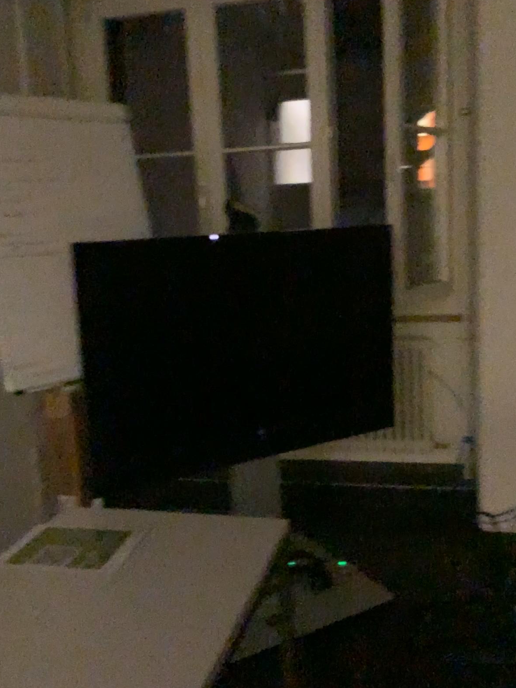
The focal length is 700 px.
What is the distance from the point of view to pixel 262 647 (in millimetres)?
2371

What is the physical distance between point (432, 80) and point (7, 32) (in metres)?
1.99

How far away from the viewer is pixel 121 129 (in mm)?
2880

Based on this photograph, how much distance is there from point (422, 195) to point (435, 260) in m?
0.34

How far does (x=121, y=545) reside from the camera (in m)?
1.60

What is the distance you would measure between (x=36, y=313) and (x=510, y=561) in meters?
2.10

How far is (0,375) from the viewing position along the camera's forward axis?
2.81m

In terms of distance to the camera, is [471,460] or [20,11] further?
[471,460]

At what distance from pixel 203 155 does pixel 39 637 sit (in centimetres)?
285

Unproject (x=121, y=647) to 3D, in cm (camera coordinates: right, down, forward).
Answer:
(-24, 52, 124)

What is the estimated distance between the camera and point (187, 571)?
1.47 meters

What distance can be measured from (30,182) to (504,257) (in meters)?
1.94

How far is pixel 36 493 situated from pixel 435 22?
2.93 meters

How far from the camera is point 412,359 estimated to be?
3.57m

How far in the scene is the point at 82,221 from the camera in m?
2.72

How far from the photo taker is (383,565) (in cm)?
290

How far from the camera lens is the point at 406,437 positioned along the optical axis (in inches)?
144

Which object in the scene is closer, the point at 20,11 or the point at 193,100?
the point at 20,11

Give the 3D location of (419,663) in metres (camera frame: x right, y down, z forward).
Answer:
(0.52, 1.02, 2.28)

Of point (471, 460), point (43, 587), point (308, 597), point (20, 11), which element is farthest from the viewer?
point (471, 460)

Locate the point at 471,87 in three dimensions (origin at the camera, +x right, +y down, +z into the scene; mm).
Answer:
(990, -1188, 3209)

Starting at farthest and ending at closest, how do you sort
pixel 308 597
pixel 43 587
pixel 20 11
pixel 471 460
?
pixel 471 460
pixel 20 11
pixel 308 597
pixel 43 587
